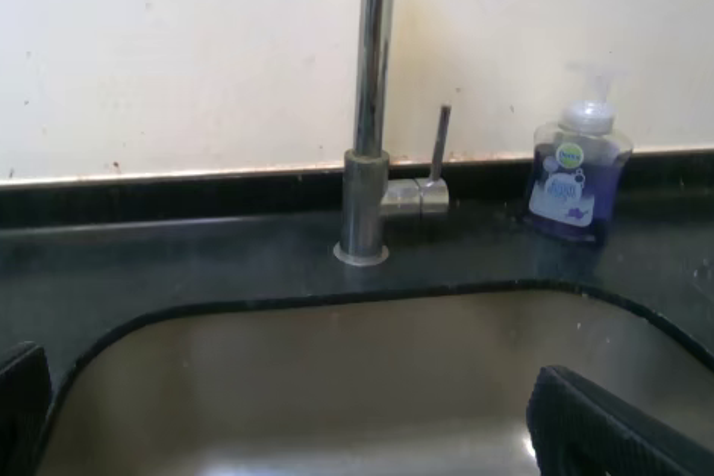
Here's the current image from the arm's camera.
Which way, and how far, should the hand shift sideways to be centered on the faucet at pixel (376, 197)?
right by 6.6 cm
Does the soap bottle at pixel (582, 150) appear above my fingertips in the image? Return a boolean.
true
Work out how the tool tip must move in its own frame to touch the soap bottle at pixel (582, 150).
right by 24.9 cm, down by 8.6 cm, forward by 33.3 cm
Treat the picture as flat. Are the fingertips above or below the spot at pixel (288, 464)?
above
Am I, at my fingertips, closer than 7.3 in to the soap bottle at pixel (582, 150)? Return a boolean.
false
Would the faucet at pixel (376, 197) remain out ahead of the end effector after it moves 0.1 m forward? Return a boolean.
true
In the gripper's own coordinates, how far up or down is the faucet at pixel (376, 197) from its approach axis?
down by 11.0 cm
